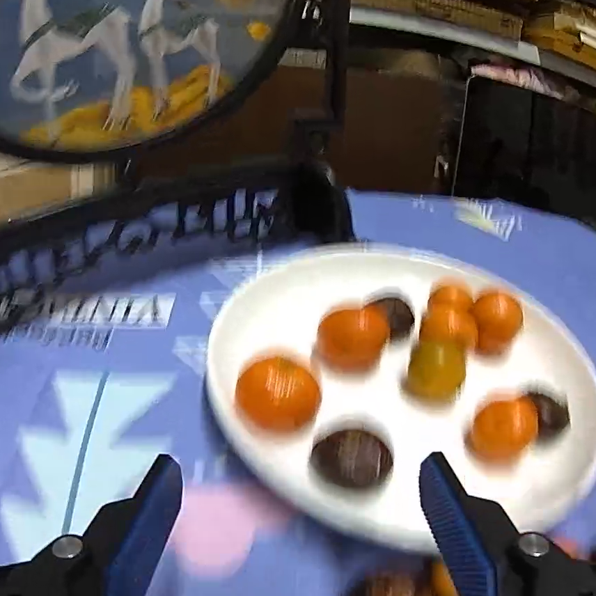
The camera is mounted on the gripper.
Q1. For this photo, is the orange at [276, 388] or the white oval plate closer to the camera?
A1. The orange.

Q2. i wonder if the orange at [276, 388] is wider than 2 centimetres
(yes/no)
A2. yes

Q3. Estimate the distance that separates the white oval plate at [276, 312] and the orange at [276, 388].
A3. That's roughly 9.5 centimetres.

